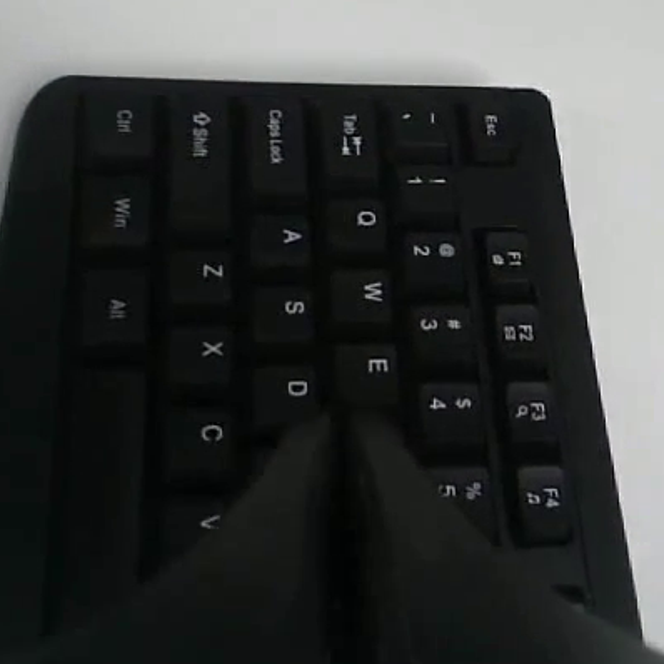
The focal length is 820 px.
how much left or right till im lined up with the keyboard located at (232, 261)
[centimetres]
With respect to the gripper tips, the lateral displacement of the keyboard located at (232, 261) is 2.4 centimeters left.
Would the hand remain short of the keyboard located at (232, 261) following a 4.4 centimeters forward move along its axis? (yes/no)
yes
vertical offset, wrist-cam image, gripper line to the keyboard located at (232, 261)
[centimetres]
The gripper's vertical error to the keyboard located at (232, 261), expressed in its own frame, is 1.0 centimeters up.
